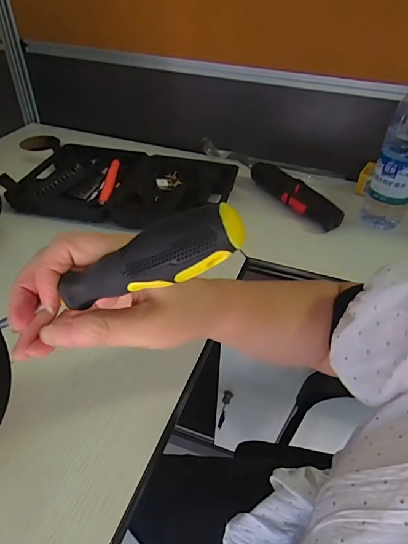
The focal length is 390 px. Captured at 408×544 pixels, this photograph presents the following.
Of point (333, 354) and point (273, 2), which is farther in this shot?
point (273, 2)

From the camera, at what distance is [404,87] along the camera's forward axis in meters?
0.603

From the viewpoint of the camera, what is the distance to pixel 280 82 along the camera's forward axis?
2.199ft

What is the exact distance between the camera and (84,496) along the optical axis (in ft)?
0.990

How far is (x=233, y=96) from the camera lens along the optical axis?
0.707 metres

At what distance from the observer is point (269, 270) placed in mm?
550

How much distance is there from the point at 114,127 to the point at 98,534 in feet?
2.497

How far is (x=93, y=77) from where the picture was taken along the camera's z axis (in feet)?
2.583

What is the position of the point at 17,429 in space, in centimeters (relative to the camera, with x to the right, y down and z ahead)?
(-16.8, 14.2, 34.6)

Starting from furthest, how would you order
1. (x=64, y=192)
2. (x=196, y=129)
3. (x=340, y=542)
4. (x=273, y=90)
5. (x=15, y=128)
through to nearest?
(x=15, y=128) > (x=196, y=129) > (x=273, y=90) > (x=64, y=192) > (x=340, y=542)

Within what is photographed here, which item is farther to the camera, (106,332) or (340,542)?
(340,542)

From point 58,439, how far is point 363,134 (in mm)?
655

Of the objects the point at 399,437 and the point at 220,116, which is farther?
the point at 220,116

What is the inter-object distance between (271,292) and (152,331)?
0.540 feet

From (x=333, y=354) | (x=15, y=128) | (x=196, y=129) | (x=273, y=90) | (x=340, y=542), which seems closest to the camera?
(x=340, y=542)

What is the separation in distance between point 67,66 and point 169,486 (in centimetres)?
78.8

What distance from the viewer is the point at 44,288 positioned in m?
0.204

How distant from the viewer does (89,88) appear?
80.9cm

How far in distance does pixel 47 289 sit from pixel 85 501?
196 millimetres

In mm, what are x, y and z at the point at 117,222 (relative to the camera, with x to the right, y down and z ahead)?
(-132, -75, 593)

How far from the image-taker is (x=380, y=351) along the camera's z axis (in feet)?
1.015

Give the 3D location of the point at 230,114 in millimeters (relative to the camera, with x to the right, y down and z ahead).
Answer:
(48, -288, 726)

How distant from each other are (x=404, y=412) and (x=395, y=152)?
388 mm
